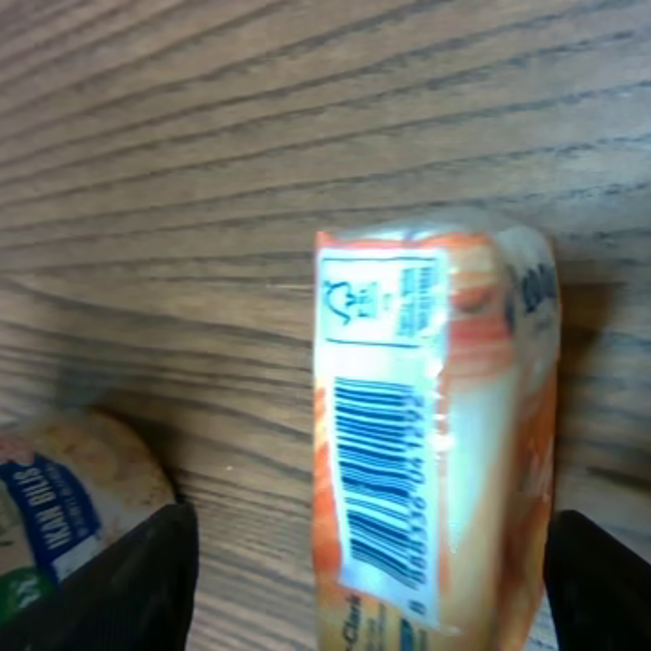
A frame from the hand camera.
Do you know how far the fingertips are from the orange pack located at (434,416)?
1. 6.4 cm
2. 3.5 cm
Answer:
2
